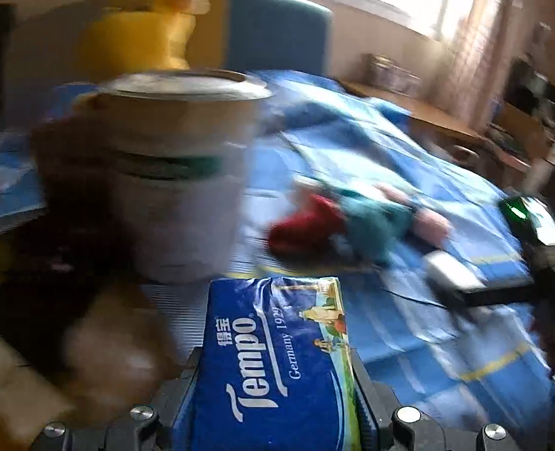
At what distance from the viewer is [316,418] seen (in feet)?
0.24

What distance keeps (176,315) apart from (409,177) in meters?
0.48

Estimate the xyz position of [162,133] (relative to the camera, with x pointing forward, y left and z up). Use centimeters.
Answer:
(18.0, 7.2, 6.1)

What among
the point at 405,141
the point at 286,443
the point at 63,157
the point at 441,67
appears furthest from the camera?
the point at 441,67

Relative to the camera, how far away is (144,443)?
0.189ft

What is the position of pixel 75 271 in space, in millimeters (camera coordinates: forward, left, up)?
(207, 164, -31)

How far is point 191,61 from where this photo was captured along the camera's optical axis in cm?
81.3

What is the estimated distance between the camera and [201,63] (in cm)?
82.5

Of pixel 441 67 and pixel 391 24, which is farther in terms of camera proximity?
pixel 441 67

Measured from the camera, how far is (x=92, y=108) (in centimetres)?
28.8

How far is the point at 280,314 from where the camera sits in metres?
0.10

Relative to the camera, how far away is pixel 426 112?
3.691ft

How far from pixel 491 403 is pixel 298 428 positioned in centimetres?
24.9

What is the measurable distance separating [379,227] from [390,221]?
1.6 cm

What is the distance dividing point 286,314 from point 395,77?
5.064 ft

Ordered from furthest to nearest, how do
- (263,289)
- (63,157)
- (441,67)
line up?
(441,67) → (63,157) → (263,289)

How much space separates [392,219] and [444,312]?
115 millimetres

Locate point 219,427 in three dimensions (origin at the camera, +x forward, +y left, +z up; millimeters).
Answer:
(72, 17, -57)

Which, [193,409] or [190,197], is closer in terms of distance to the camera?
[193,409]

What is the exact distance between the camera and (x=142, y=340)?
0.644 feet

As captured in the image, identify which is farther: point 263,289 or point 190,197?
point 190,197

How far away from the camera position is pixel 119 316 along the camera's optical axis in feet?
0.68

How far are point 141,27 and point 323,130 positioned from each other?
44.7 cm
